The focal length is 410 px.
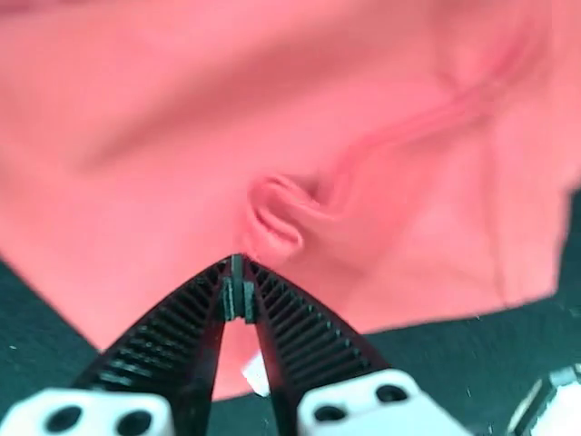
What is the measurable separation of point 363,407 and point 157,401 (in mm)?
38

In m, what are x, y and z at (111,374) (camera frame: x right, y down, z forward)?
(-0.034, 0.033, 0.084)

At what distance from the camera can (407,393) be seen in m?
0.078

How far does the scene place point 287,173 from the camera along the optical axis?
158 mm

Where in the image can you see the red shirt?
(381, 108)

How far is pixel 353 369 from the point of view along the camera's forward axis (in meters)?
0.088

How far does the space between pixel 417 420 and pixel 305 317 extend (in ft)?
0.131

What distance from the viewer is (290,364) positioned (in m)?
0.090

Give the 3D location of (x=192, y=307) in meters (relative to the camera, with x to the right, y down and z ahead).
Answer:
(-0.023, 0.025, 0.109)

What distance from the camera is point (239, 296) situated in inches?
5.12

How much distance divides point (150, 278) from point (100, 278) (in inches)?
0.73

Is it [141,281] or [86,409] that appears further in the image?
[141,281]

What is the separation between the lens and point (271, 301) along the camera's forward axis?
11.6 centimetres

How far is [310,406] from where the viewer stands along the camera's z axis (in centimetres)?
7.6

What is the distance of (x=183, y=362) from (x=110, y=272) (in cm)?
8.2

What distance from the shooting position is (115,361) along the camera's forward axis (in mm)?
87
